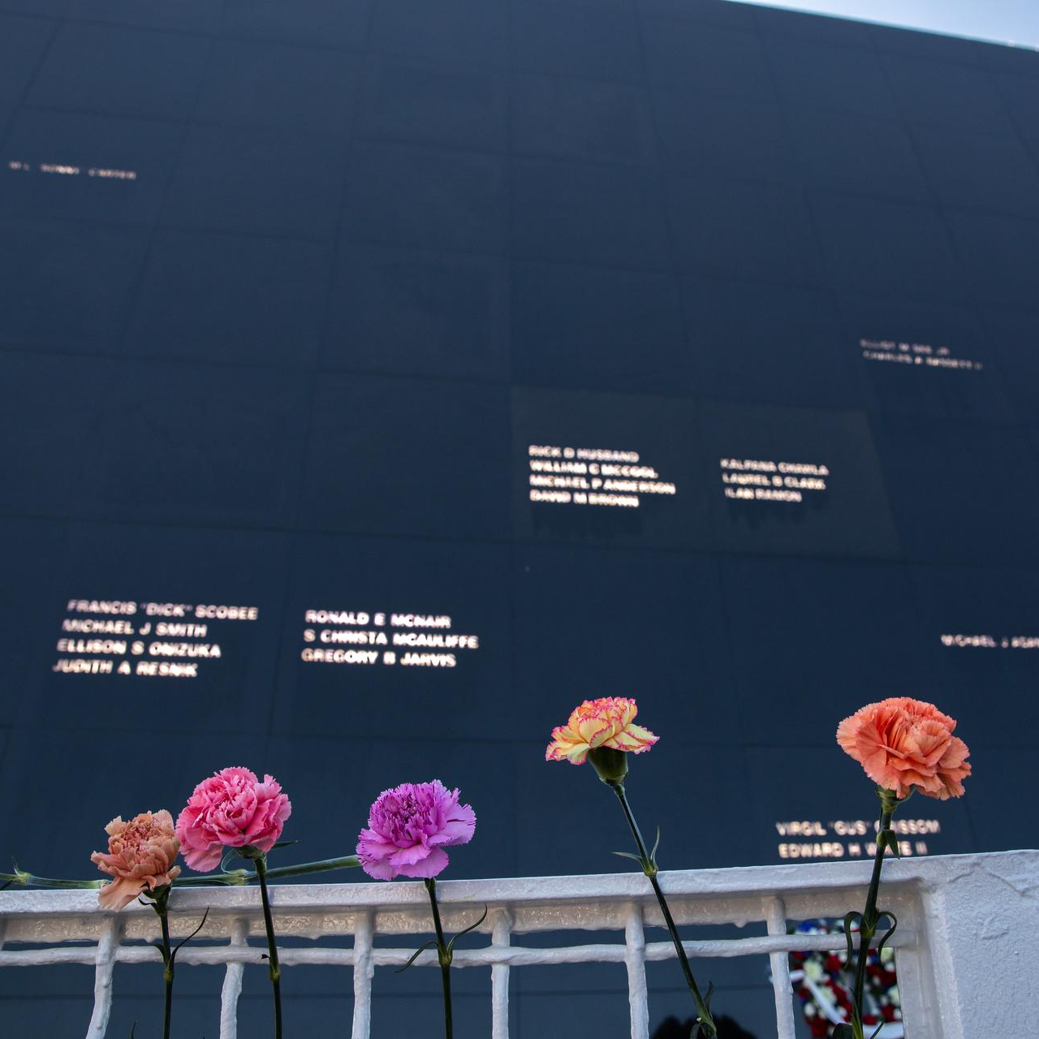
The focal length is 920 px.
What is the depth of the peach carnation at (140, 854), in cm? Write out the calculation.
Endpoints: (116, 816), (116, 911)
Physical span ≈ 6.3 cm
Span in pixels = 911 − 816 = 95 px
Distance = focal length × physical span ÷ span in pixels = 920 × 6.3 ÷ 95 = 61.0 cm
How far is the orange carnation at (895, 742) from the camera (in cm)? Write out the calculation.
Endpoints: (839, 744), (967, 745)
Physical span ≈ 8.2 cm
Span in pixels = √((967 − 839)² + (745 − 744)²) = 128 px
Distance = focal length × physical span ÷ span in pixels = 920 × 8.2 ÷ 128 = 58.9 cm
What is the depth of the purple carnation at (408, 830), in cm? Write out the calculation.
Endpoints: (359, 833), (473, 833)
Physical span ≈ 7.5 cm
Span in pixels = 473 − 359 = 114 px
Distance = focal length × physical span ÷ span in pixels = 920 × 7.5 ÷ 114 = 60.5 cm
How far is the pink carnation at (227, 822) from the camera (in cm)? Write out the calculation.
Endpoints: (177, 819), (287, 819)
Physical span ≈ 7.3 cm
Span in pixels = 287 − 177 = 110 px
Distance = focal length × physical span ÷ span in pixels = 920 × 7.3 ÷ 110 = 61.1 cm
